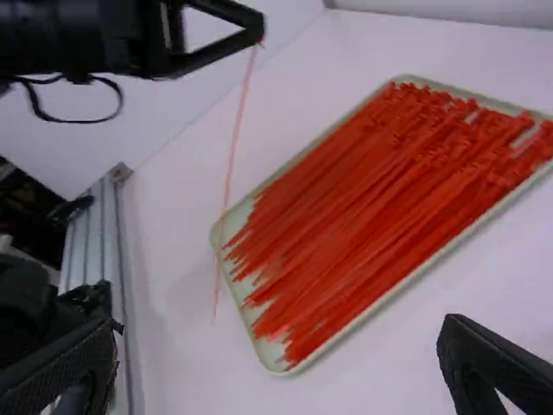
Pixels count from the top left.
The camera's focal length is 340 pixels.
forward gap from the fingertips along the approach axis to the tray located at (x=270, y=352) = 17 centimetres
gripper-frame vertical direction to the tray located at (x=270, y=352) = down
